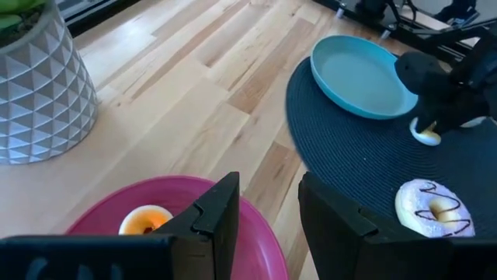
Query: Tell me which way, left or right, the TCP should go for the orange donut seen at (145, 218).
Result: Looks like left.
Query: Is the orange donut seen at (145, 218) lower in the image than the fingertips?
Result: Yes.
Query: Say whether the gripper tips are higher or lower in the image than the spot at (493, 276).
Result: The gripper tips are higher in the image.
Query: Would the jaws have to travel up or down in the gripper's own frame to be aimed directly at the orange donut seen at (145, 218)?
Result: Go down.
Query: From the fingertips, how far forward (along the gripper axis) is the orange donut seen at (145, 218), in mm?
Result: Roughly 97 millimetres.
